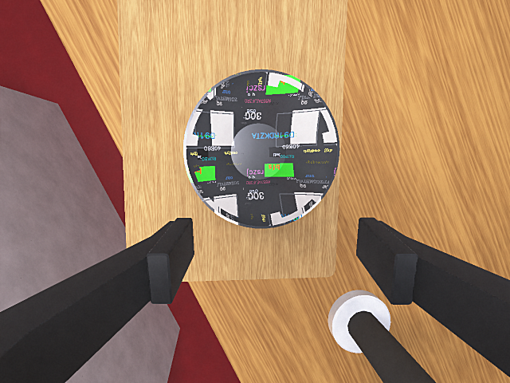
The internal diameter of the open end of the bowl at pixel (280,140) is 18.4cm.
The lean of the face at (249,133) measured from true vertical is 90°.
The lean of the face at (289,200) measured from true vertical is 48°.
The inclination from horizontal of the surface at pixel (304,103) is 44°.
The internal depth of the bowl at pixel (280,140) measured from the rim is 4.9cm.
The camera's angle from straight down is 9°.
